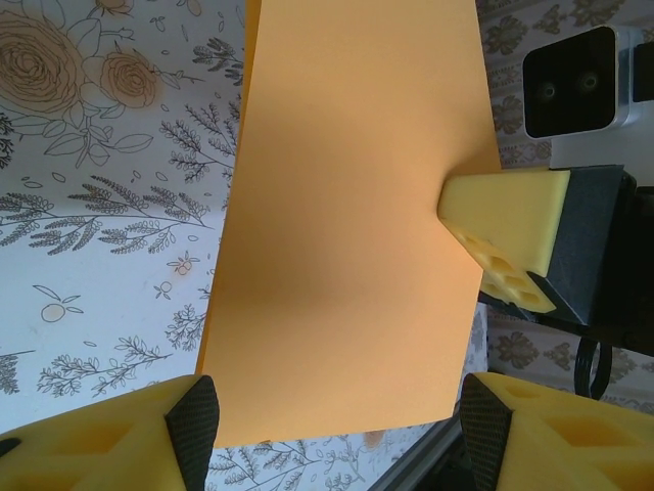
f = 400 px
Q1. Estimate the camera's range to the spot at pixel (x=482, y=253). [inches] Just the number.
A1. 5.3

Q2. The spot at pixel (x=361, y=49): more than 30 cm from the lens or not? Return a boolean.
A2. false

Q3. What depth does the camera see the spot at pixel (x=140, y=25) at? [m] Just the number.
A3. 0.201

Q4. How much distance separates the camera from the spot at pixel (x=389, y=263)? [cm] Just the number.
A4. 12.3

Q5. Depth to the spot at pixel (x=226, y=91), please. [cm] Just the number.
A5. 24.3

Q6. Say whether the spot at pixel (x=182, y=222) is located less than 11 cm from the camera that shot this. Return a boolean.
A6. false

